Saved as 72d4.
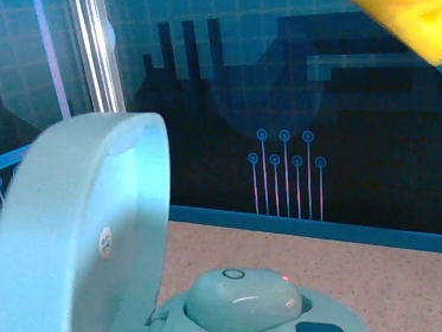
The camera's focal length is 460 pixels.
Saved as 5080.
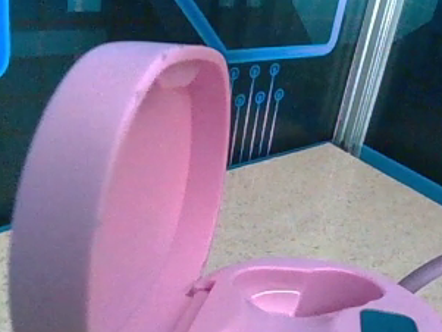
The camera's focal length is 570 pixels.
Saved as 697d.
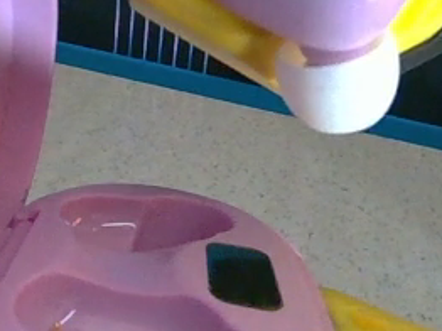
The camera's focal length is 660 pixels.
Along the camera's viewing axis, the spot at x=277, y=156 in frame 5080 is 860 mm out.
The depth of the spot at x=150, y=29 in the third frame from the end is 732 mm.
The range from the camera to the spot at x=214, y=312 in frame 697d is 68 mm.
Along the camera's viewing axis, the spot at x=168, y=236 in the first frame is 705 mm out.
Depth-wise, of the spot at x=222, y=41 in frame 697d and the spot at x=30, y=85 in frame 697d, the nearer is the spot at x=222, y=41 in frame 697d.
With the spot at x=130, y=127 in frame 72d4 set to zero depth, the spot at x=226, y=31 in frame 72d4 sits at 611 mm.
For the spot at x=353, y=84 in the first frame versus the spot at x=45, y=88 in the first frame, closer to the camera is the spot at x=353, y=84 in the first frame.
